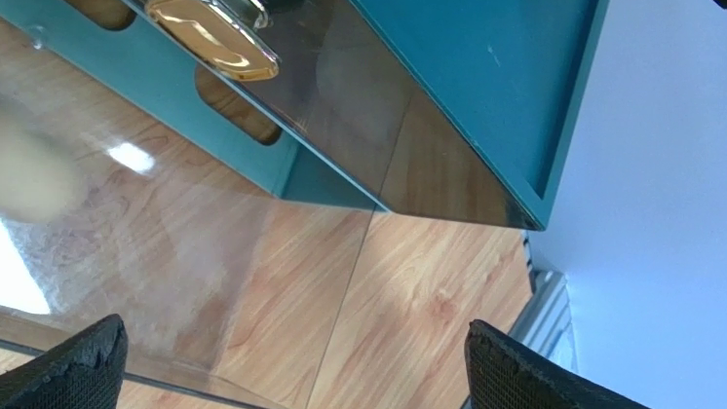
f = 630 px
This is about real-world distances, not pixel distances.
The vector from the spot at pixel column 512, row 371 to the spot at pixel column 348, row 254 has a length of 31.9 cm.
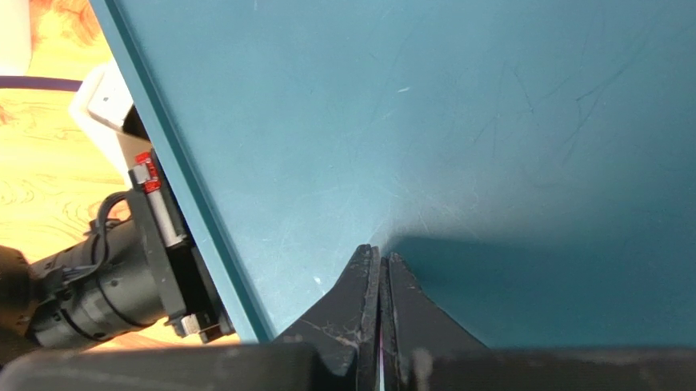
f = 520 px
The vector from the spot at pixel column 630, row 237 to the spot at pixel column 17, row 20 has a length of 57.2 cm.
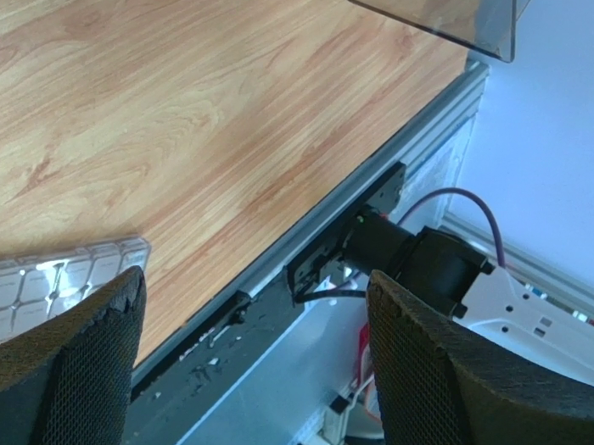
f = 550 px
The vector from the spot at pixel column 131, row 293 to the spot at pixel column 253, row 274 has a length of 36.4 cm.
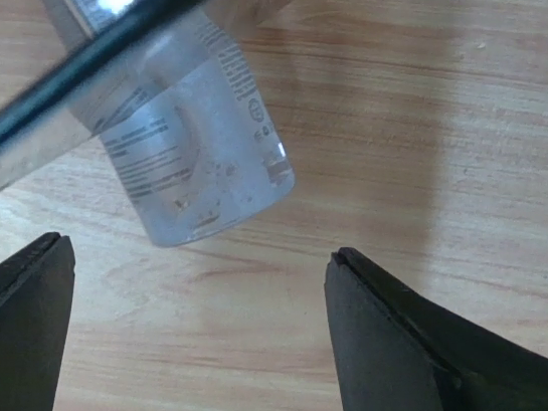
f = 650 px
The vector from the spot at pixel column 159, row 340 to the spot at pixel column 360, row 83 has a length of 9.9 cm.
